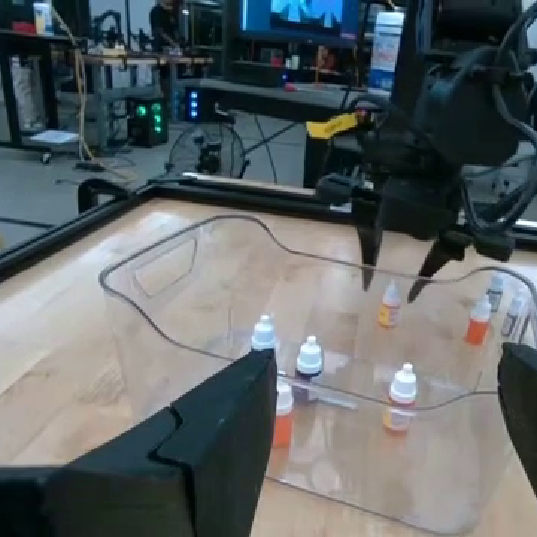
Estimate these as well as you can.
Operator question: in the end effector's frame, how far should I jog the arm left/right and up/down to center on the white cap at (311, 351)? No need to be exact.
3 centimeters left, 12 centimeters down

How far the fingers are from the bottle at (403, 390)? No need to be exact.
23 centimeters

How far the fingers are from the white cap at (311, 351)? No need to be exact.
24 centimeters

